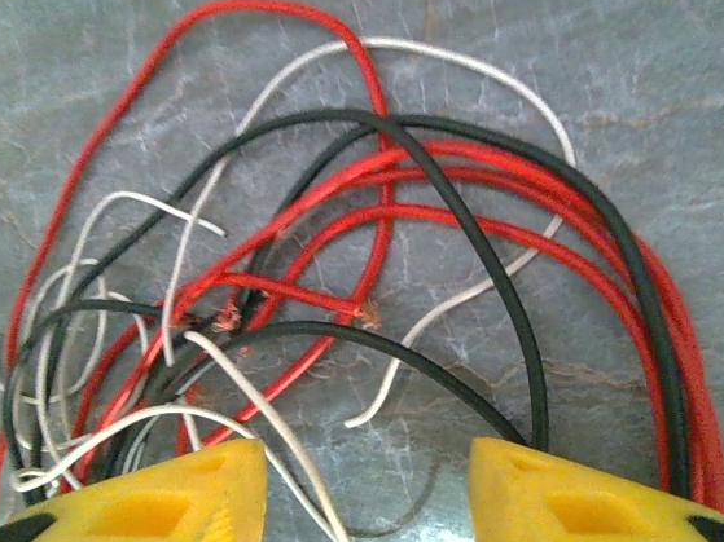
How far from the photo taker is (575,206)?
4.00 inches

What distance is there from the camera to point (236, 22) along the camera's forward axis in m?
0.150

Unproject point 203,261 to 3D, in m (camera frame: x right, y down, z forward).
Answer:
(-0.047, -0.003, 0.150)

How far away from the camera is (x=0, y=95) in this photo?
198 millimetres

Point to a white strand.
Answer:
[324,498]

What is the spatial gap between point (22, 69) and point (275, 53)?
11.8 cm

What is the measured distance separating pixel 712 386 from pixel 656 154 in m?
0.047

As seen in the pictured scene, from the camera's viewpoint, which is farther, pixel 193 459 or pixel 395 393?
pixel 395 393

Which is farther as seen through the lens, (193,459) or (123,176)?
(123,176)

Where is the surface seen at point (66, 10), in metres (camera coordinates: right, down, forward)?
(-0.108, -0.095, 0.184)

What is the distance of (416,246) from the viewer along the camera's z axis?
0.401 ft

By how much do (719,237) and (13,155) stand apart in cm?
22.7

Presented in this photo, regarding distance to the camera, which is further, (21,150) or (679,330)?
(21,150)

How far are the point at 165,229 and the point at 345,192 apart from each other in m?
0.063

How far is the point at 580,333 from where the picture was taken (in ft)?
0.346

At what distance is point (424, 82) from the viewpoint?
0.406ft

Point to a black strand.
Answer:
[507, 302]

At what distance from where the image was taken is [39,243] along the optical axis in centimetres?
18.3

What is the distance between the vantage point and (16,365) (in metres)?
0.166
